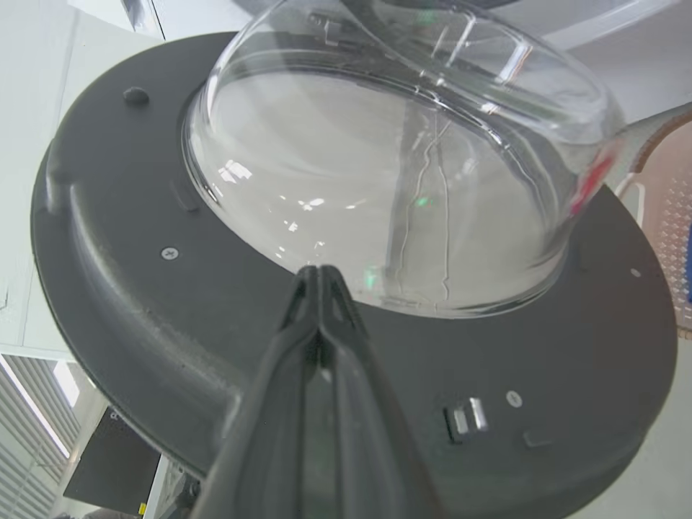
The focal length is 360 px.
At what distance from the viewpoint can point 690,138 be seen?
41.8 centimetres

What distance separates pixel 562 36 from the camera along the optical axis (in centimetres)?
40.1

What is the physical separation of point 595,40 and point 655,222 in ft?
0.814

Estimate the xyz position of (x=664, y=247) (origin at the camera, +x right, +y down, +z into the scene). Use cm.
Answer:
(41.8, -1.6, 49.1)

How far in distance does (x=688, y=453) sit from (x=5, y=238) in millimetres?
1358

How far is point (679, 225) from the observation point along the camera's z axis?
481 mm

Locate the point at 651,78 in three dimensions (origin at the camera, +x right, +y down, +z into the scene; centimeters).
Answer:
(37.1, -22.0, 44.7)

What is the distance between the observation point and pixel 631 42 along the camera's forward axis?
1.268ft

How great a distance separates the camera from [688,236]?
483 mm

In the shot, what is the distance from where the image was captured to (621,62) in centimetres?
42.3

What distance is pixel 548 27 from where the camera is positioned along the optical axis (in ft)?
1.300

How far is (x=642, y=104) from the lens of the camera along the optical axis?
50.6 cm

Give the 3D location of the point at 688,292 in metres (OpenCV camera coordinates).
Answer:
(0.440, 0.042, 0.480)

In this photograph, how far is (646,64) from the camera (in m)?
0.422
